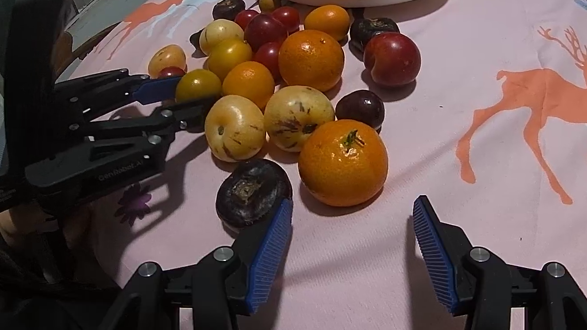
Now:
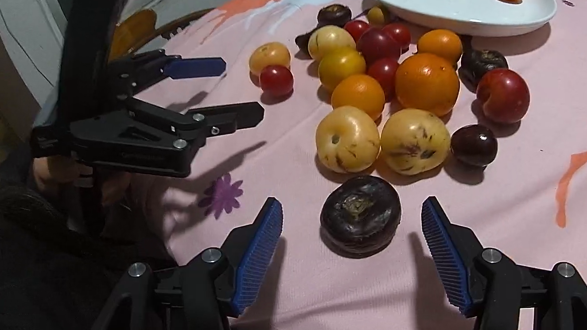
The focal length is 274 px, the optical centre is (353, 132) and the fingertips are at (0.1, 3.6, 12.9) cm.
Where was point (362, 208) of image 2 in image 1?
[251, 191]
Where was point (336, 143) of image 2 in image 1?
[221, 134]
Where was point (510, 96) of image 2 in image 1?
[395, 58]
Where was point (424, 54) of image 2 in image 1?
[305, 31]
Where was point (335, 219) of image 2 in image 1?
[227, 206]
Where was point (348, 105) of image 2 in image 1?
[230, 94]
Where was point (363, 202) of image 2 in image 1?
[252, 186]
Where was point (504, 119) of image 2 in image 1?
[393, 82]
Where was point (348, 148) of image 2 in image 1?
[232, 136]
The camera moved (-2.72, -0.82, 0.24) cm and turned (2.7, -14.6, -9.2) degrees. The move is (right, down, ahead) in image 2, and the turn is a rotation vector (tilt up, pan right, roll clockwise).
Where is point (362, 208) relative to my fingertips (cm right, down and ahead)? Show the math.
Same point in image 1: (251, 191)
Lens distortion: too large to triangulate
Depth ≈ 13.4 cm
Right of the camera = (x − centre x) × depth ÷ focal length = (362 − 353) × 13.4 ÷ 274 = 0.4 cm
Down from the camera = (y − centre y) × depth ÷ focal length = (208 − 132) × 13.4 ÷ 274 = 3.7 cm
Offset = (right, down, depth) − fingertips = (0.4, 3.7, 13.4) − (0.1, 3.6, 12.9) = (0.3, 0.1, 0.5) cm
Is that point where the fingertips would close? yes
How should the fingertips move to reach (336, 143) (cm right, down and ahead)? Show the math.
Same point in image 1: (221, 134)
Lens distortion: too large to triangulate
Depth ≈ 16.0 cm
Right of the camera = (x − centre x) × depth ÷ focal length = (336 − 353) × 16.0 ÷ 274 = -1.0 cm
Down from the camera = (y − centre y) × depth ÷ focal length = (143 − 132) × 16.0 ÷ 274 = 0.6 cm
Offset = (right, down, depth) − fingertips = (-1.0, 0.6, 16.0) − (0.1, 3.6, 12.9) = (-1.1, -3.0, 3.1) cm
Is that point where the fingertips would close? no
